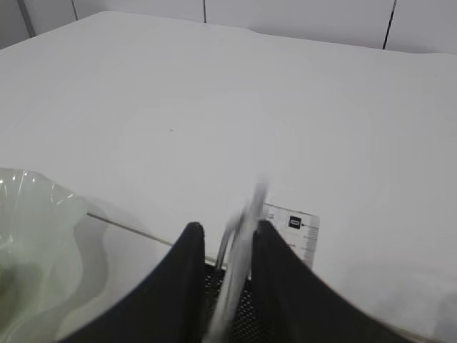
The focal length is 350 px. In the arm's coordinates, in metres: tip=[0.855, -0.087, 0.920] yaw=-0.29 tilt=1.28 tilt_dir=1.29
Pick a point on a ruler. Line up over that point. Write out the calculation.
Ruler: at (291, 231)
Going straight down, the gripper lands at: (227, 311)
Offset right in the picture ≈ 0.028 m
Offset up in the picture ≈ 0.021 m
Picture right, in the arm's axes = (cos(yaw), sin(yaw)) = (cos(-0.29), sin(-0.29)) = (0.958, -0.286)
Picture up, in the arm's axes = (-sin(yaw), cos(yaw)) = (0.286, 0.958)
Move = offset right × picture right + offset up × picture up = 0.028 × (0.958, -0.286) + 0.021 × (0.286, 0.958) = (0.033, 0.012) m
Goal = tip + move = (0.855, -0.087) + (0.033, 0.012) = (0.888, -0.075) m
Distance to move = √(0.033² + 0.012²) = 0.035 m
Lined up before the move (within 0.02 m)? 0.035 ≥ 0.02, so no
